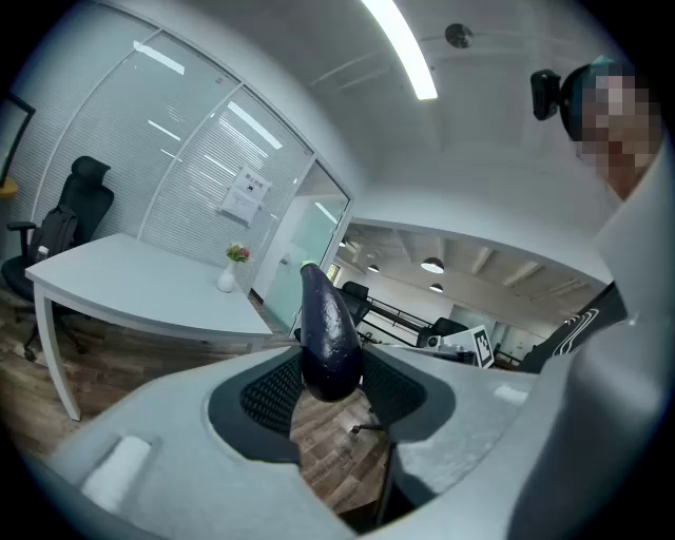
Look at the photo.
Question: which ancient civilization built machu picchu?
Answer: the inca

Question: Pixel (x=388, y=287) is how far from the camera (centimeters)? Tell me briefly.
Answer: Maybe 652 centimetres.

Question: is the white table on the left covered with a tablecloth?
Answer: no, the tabletop is bare apart from a vase of flowers.

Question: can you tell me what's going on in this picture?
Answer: a gripper is holding a dark purple eggplant in an office with a white table, a vase of flowers, a black chair and glass partitions, while a person with a blurred face is at the right.

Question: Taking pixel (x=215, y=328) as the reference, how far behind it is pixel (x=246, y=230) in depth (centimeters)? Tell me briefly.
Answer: Pixel (x=246, y=230) sits 94 centimetres further back.

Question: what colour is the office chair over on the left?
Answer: the office chair is black.

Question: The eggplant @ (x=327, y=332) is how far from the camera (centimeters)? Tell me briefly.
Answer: Estimated at 11 centimetres.

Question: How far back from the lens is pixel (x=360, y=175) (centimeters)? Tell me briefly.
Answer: It's 241 centimetres away.

